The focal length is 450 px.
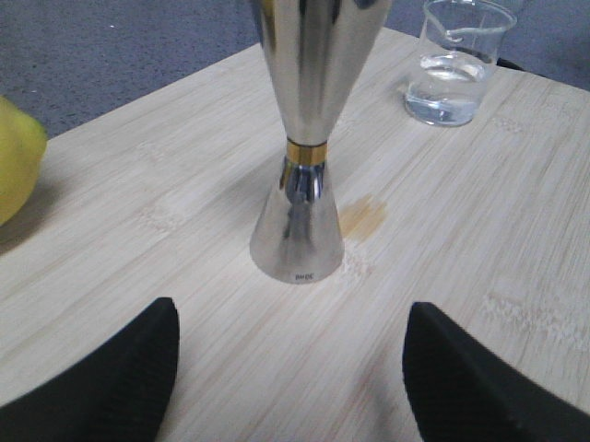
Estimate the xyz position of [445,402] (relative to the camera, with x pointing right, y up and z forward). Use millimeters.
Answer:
(30, -40, 92)

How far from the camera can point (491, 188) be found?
0.236m

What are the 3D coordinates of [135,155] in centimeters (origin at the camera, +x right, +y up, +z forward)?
(-8.4, 2.5, 23.9)

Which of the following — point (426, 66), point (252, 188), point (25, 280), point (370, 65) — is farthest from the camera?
point (370, 65)

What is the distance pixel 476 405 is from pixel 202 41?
14.64 inches

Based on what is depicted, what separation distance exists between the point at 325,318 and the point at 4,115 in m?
0.140

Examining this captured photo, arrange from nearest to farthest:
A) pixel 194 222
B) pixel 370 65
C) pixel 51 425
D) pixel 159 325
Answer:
1. pixel 51 425
2. pixel 159 325
3. pixel 194 222
4. pixel 370 65

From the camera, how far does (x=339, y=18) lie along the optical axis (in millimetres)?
115

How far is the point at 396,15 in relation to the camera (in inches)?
18.28

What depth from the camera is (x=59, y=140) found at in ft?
0.800

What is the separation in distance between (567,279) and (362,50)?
0.138 metres

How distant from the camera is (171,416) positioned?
14.2 centimetres

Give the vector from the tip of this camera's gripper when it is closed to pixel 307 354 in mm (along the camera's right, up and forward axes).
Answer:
(5, -21, 44)

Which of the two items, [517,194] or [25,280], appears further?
[517,194]

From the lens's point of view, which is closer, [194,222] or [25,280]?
[25,280]

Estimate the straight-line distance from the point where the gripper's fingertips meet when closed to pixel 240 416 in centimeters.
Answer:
4.7

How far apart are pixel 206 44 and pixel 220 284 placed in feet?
0.879

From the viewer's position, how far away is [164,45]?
1.243ft

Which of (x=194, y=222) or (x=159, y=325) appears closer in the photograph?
(x=159, y=325)

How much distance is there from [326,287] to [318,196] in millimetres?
39

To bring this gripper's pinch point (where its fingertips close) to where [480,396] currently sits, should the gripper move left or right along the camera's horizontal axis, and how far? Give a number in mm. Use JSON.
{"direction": "right", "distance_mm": 32}

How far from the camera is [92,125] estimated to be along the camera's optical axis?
0.839 ft

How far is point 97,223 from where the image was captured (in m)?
0.201

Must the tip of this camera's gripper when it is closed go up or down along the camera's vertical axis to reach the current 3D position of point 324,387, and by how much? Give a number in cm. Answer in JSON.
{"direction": "down", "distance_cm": 2.9}

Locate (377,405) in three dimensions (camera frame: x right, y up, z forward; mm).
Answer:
(27, -66, 149)

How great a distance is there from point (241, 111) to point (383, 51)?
142mm

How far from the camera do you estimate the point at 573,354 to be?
0.168 metres
